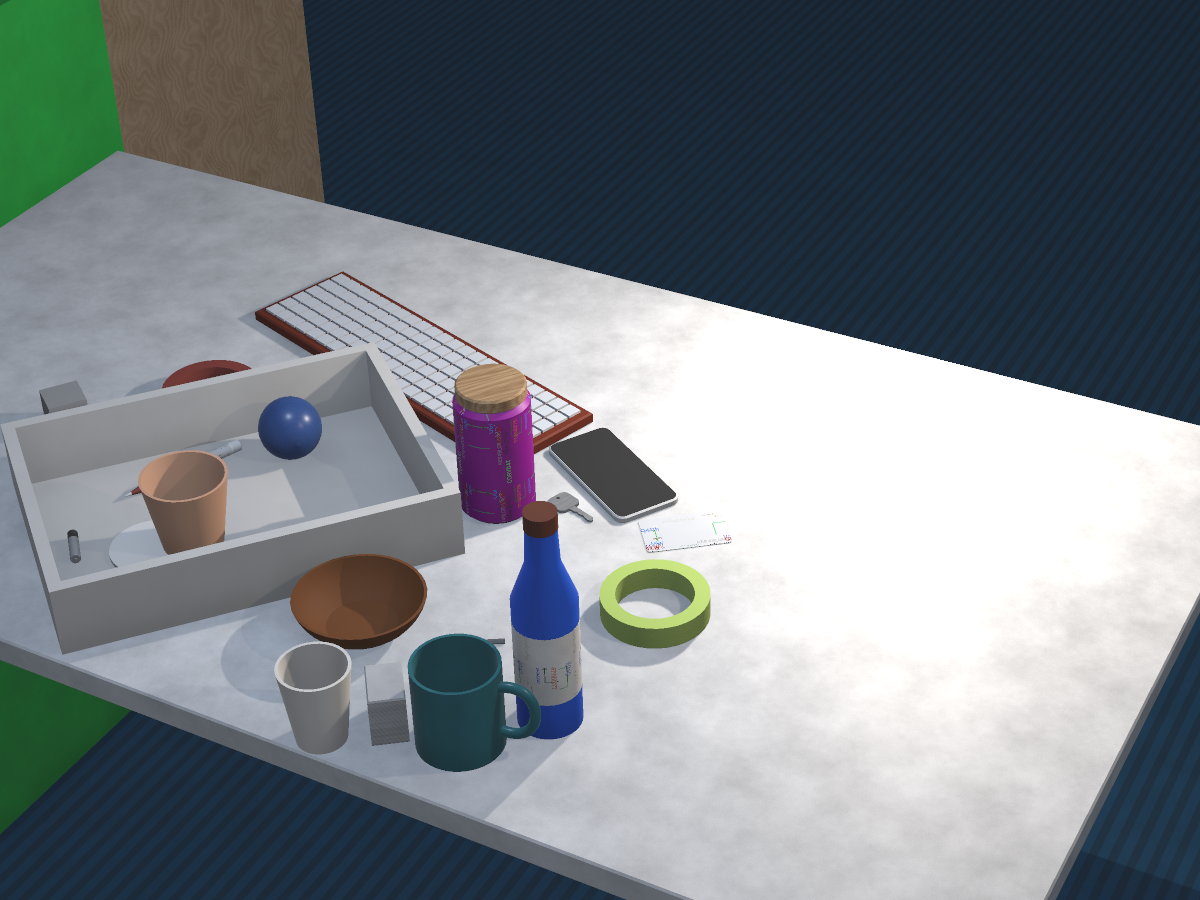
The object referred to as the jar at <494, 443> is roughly 16 centimeters long.
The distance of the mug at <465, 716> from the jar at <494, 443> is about 36 centimeters.
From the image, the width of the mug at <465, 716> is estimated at 10 centimeters.
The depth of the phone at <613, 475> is 228 centimeters.
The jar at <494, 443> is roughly 8 centimeters across.
